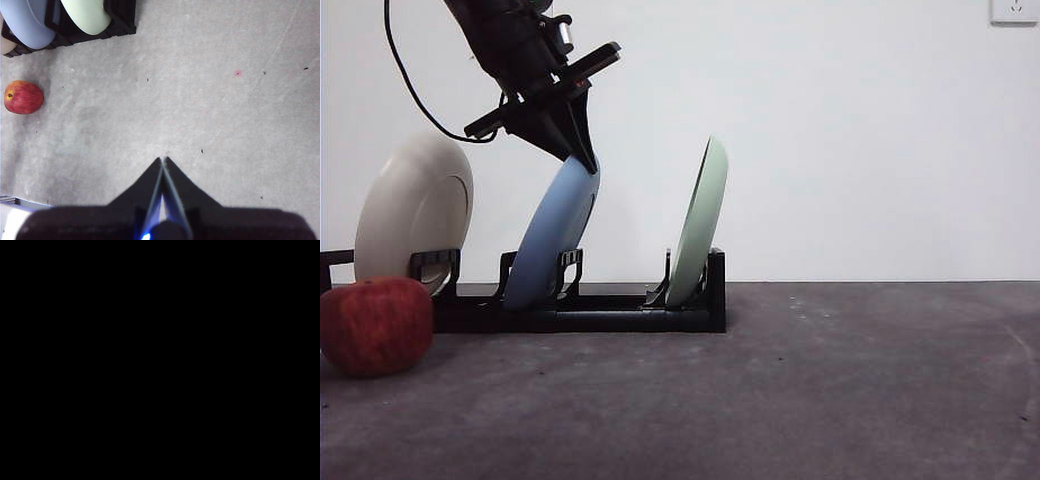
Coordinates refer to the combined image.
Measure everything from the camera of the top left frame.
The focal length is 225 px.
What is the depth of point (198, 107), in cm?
36.9
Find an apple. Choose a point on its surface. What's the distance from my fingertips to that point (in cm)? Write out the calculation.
Where the fingertips would meet: at (163, 162), depth ≈ 13.4 cm
Apple: at (23, 97), depth ≈ 47.6 cm
Ahead = object depth - fingertip depth = 47.6 - 13.4 = 34.2 cm
Right of the fingertips ≈ -29.6 cm
Down from the fingertips ≈ -7.1 cm
Distance = √(ahead² + right² + down²) = √(34.2² + (-29.6)² + (-7.1)²) = 45.8 cm
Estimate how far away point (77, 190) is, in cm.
44.8
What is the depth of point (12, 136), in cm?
55.6
